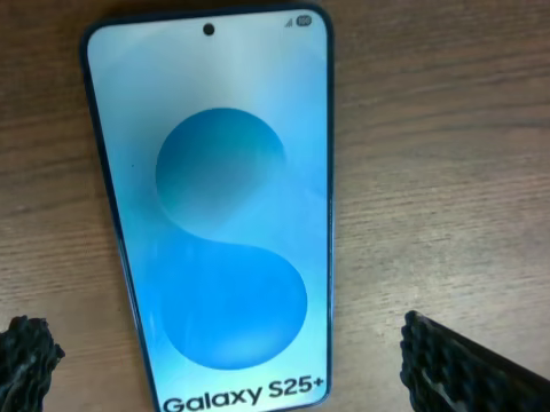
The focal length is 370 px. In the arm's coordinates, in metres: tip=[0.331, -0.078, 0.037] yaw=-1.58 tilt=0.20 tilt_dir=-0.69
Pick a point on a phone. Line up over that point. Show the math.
Phone: pixel (209, 80)
Spot straight below the gripper: (214, 269)
Offset right in the picture ~ -0.002 m
Offset up in the picture ~ 0.063 m
Picture right, in the arm's axes = (cos(yaw), sin(yaw)) = (cos(-1.58), sin(-1.58)) = (-0.009, -1.000)
Picture up, in the arm's axes = (-sin(yaw), cos(yaw)) = (1.000, -0.009)
Move = offset right * picture right + offset up * picture up = -0.002 * (-0.009, -1.000) + 0.063 * (1.000, -0.009) = (0.063, 0.001) m
Target = tip + move = (0.331, -0.078) + (0.063, 0.001) = (0.394, -0.077) m
Distance to move = sqrt(0.063**2 + 0.001**2) = 0.063 m
Lined up to begin with (within 0.02 m)? 0.063 >= 0.02, so no
